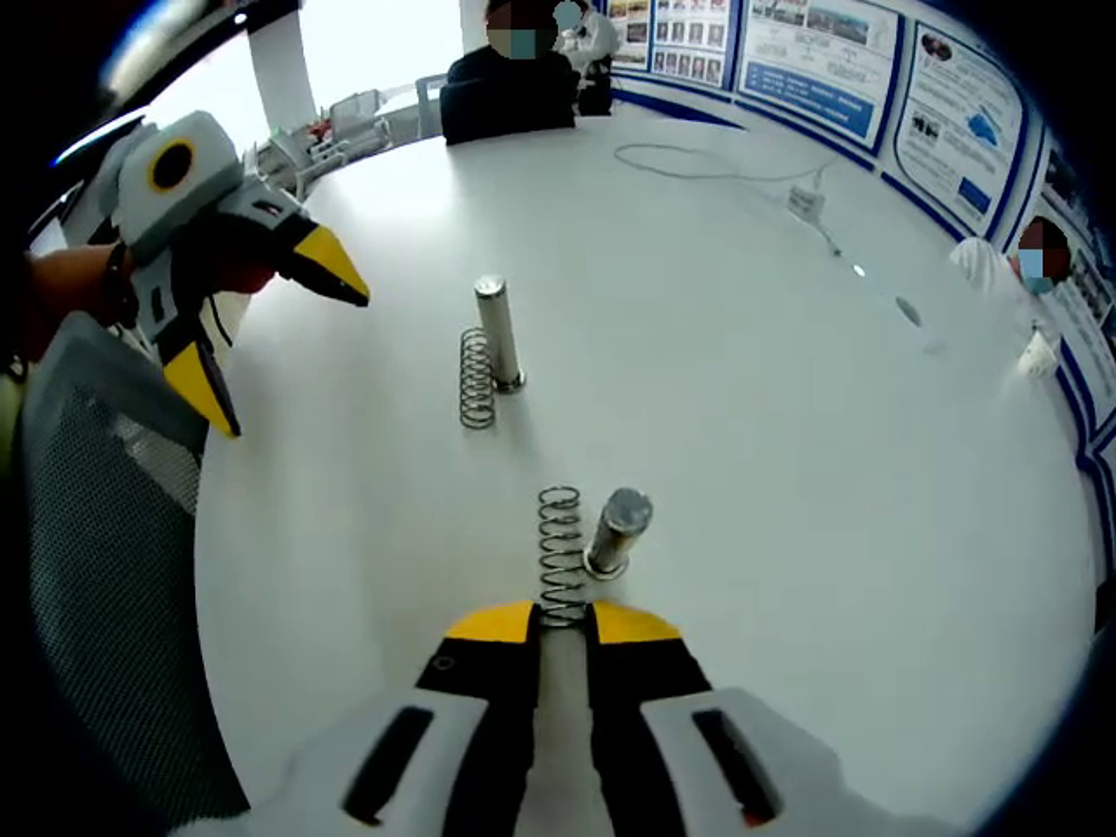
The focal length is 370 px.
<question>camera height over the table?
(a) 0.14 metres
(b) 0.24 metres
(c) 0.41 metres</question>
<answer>a</answer>
